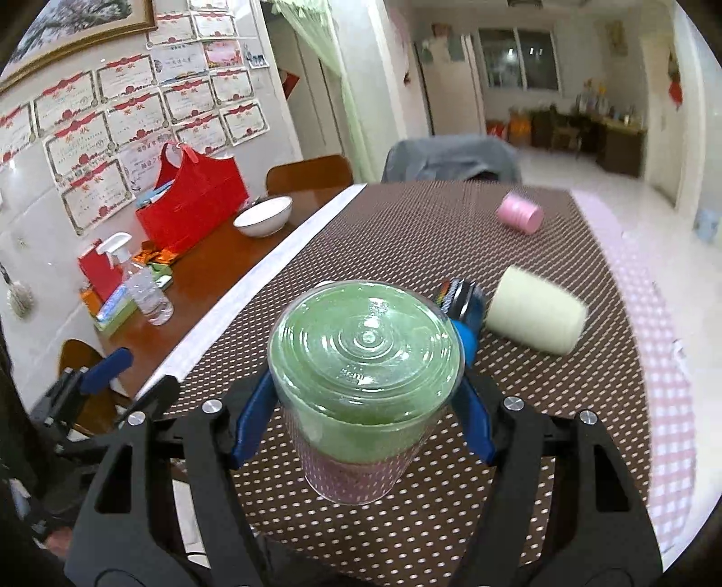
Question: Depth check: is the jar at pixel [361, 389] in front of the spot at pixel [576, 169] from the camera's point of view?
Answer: yes

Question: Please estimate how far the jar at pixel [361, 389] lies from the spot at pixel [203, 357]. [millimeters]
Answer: 397

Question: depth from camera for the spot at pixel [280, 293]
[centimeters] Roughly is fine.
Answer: 47

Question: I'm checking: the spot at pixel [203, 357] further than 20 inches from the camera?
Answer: no

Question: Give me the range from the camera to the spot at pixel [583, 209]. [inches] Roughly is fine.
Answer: 19

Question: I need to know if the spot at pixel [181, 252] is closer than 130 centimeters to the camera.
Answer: yes

